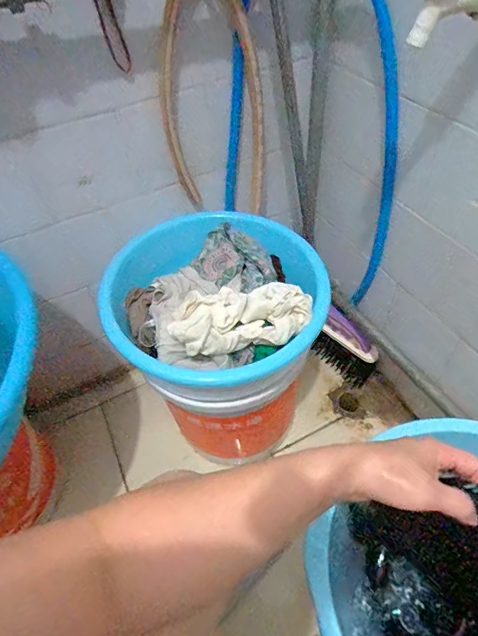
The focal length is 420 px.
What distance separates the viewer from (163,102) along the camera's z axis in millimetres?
659

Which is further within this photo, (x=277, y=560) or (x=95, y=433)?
(x=95, y=433)

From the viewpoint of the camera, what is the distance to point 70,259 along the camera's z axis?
2.617ft

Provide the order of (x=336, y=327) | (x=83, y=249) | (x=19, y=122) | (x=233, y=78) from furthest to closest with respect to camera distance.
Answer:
1. (x=336, y=327)
2. (x=83, y=249)
3. (x=233, y=78)
4. (x=19, y=122)

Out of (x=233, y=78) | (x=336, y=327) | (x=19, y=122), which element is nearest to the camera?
(x=19, y=122)

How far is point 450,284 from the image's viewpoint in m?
0.670

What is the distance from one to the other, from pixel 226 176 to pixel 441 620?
0.732m

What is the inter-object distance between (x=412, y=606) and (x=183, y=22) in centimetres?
79.8

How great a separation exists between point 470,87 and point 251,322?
0.392 metres

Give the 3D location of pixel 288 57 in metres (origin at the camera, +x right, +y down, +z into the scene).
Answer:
(0.078, -0.410, 0.653)

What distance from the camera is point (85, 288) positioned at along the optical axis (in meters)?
0.844

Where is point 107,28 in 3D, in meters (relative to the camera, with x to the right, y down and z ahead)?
(-0.173, -0.380, 0.545)

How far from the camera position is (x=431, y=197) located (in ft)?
2.042

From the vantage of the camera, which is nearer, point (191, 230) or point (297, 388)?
point (191, 230)

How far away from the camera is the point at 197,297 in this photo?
57.2 centimetres

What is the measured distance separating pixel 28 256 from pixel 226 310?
1.357 feet

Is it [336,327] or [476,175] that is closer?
[476,175]

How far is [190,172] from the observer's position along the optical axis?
76.4 cm

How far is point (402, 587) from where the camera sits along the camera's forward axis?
1.584ft

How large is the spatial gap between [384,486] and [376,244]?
0.542 meters

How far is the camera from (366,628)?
18.59 inches

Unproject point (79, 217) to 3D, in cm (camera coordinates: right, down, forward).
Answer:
(-28.9, -18.2, 75.1)

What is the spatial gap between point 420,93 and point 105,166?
497 mm
